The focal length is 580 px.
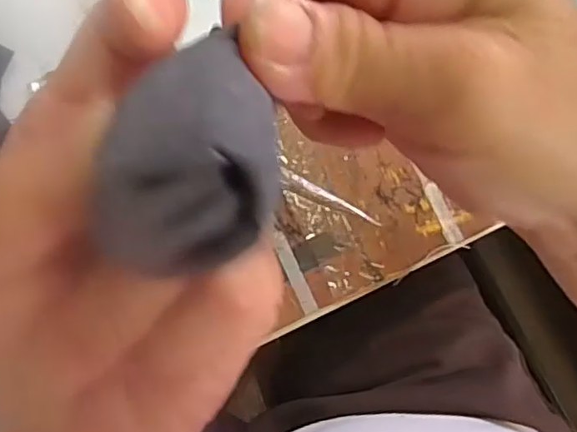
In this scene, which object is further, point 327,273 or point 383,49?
point 327,273

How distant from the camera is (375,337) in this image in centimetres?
46.0

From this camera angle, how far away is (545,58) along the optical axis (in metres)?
0.122

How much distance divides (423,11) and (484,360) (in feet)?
1.175

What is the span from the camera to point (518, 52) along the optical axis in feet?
0.391

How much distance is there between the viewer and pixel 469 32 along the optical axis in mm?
120

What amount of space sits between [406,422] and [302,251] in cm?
12.3

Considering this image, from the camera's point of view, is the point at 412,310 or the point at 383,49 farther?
the point at 412,310

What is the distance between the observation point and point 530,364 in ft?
1.483

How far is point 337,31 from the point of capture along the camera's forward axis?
122 millimetres

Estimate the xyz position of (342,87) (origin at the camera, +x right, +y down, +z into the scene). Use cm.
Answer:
(1.1, -2.8, 12.6)

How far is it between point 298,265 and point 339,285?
0.095 feet

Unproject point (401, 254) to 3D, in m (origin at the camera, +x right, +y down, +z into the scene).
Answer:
(0.070, 0.023, 0.386)

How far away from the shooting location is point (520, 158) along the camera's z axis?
0.414 feet

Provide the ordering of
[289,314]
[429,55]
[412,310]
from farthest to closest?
1. [412,310]
2. [289,314]
3. [429,55]

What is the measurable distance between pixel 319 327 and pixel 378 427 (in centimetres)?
10.3

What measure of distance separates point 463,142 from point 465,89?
0.011 meters

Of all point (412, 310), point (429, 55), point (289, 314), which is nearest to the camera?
point (429, 55)

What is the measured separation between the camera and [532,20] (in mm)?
122

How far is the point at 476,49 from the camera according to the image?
4.65 inches

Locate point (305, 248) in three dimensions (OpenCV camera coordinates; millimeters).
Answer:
(9, 20, 379)

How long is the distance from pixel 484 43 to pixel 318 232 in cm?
26.8

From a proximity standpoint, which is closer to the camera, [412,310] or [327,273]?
[327,273]
